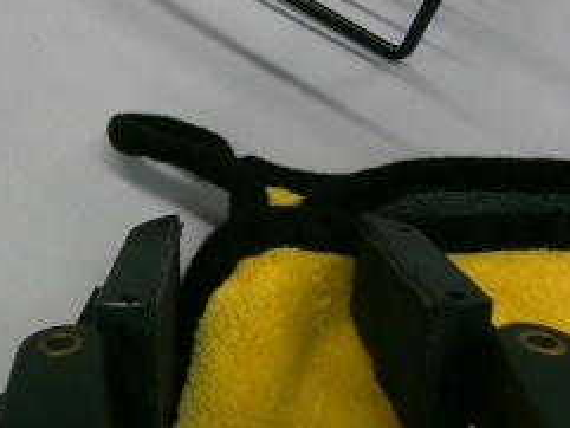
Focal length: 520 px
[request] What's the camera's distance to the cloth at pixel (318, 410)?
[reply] ~0.088 m
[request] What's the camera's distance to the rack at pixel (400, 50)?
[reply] ~0.156 m
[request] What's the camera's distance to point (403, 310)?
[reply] ~0.078 m
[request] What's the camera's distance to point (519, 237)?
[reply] ~0.106 m
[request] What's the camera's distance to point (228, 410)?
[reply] ~0.081 m
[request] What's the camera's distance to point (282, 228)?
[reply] ~0.095 m
